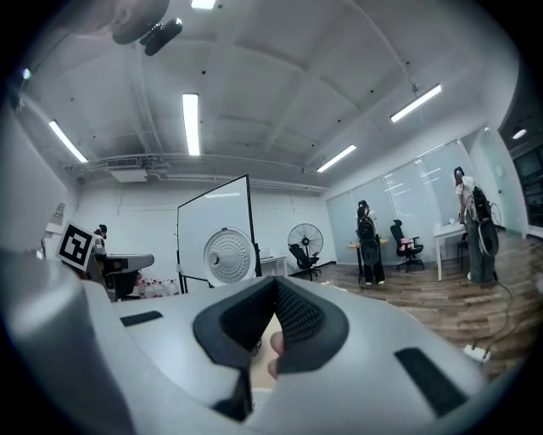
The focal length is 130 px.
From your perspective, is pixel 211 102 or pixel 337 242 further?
pixel 337 242

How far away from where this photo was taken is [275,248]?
11.487 ft

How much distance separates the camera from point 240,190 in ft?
3.359

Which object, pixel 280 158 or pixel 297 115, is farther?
pixel 280 158

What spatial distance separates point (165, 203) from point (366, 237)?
4.539 meters

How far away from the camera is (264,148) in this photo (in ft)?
11.364

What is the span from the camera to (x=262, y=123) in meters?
2.634

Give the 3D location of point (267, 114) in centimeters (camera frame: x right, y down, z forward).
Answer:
(-19.0, -221.7, 240.2)

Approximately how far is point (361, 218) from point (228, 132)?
11.459 ft

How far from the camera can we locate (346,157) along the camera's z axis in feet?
12.217

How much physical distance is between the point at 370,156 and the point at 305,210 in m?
2.630

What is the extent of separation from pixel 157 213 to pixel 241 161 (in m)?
2.637

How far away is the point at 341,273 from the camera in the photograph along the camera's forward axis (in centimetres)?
303.0

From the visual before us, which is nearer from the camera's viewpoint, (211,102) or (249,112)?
(211,102)

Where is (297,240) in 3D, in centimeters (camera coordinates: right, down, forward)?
(48.1, 59.9, 285.3)

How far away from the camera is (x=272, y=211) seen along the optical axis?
379.9cm

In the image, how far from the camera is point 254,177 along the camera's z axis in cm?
360.3

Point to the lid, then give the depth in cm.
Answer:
(228,257), 50.1 cm
